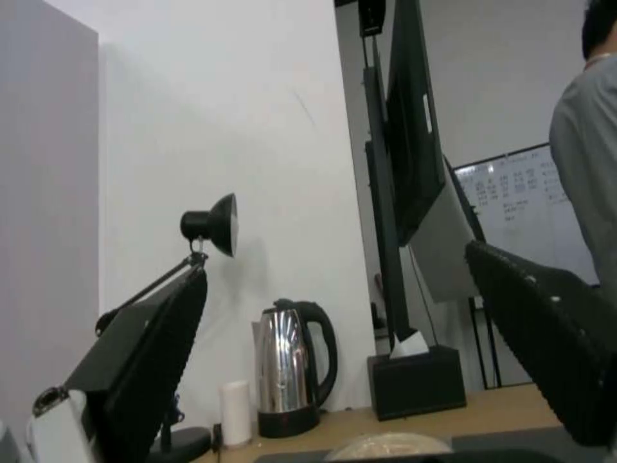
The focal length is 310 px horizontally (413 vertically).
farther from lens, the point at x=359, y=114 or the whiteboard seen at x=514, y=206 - the point at x=359, y=114
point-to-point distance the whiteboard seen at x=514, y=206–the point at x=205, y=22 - 2.50 metres
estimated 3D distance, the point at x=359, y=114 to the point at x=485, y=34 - 1.34 metres
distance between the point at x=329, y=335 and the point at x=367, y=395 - 0.17 metres
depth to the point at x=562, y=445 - 0.48 metres
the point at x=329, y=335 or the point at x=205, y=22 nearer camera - the point at x=329, y=335
